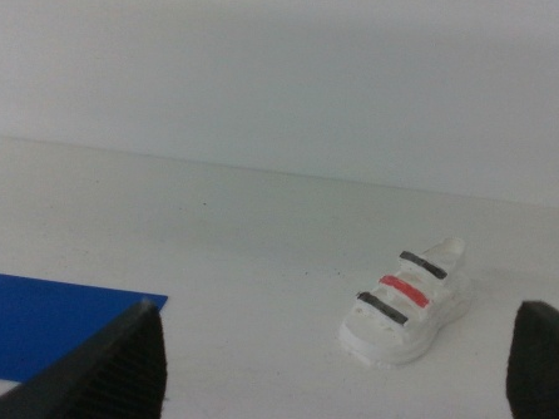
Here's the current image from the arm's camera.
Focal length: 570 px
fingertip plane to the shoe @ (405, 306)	22.7 centimetres
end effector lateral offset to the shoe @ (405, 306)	Right by 5.8 centimetres
